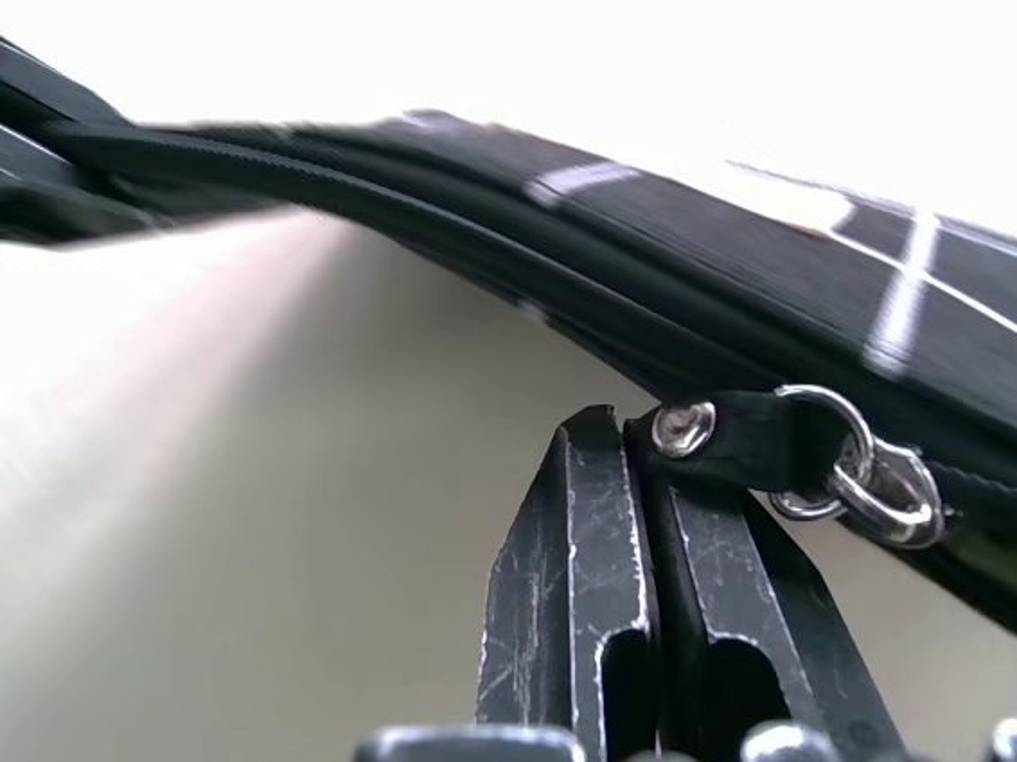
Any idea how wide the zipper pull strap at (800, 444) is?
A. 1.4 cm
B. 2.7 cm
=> A. 1.4 cm
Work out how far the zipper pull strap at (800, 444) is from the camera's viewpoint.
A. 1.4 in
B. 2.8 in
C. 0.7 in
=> B. 2.8 in
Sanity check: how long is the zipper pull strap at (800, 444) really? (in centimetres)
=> 2.9 cm.
